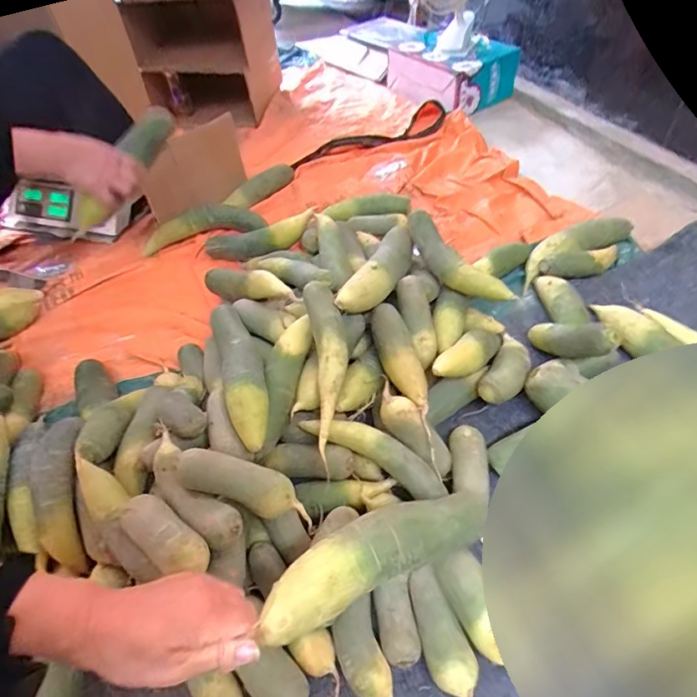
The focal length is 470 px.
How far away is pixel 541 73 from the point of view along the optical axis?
1.492m

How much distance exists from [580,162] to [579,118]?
0.582 feet

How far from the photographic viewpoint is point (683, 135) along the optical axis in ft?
3.683

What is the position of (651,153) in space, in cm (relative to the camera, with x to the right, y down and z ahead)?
(77.8, -50.1, 119.8)

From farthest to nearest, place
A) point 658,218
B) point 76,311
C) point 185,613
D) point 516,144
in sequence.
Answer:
1. point 516,144
2. point 658,218
3. point 76,311
4. point 185,613

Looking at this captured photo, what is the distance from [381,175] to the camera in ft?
4.131

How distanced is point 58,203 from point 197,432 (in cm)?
93.2

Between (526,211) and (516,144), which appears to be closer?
(526,211)

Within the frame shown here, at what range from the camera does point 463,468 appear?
2.092ft

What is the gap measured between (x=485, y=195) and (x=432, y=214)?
15.5 centimetres

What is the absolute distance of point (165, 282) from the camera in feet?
3.282

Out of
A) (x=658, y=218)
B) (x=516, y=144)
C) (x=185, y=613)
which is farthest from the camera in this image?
(x=516, y=144)

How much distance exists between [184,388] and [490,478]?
46.7cm

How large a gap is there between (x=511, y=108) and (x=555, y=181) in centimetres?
37.9

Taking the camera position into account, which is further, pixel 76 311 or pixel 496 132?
pixel 496 132

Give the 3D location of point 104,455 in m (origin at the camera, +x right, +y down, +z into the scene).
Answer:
(-0.317, 0.139, 0.607)

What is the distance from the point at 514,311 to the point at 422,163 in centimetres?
59.2

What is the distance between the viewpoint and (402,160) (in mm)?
1300

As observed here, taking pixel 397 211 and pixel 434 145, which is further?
pixel 434 145

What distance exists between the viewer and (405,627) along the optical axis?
0.524m

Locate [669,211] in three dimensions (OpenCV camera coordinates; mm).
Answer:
(750, -321, 1088)

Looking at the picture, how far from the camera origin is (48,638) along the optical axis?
0.292 meters

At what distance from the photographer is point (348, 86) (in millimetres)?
1705
